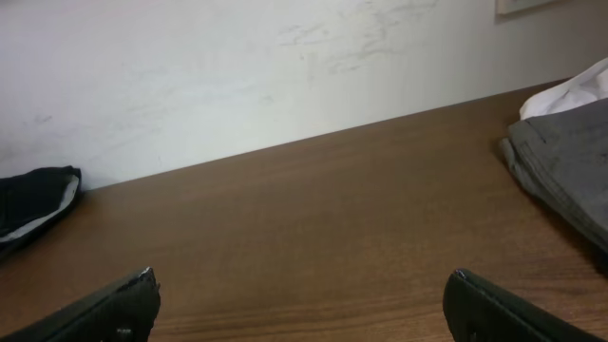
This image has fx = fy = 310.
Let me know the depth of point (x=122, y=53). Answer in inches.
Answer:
22.3 inches
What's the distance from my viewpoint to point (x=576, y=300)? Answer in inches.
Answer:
9.3 inches
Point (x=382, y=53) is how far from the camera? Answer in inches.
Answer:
22.4 inches
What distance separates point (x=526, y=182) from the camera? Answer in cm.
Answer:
34.8 centimeters
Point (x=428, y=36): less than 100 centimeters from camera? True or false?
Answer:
true
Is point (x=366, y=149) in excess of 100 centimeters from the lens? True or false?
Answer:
false
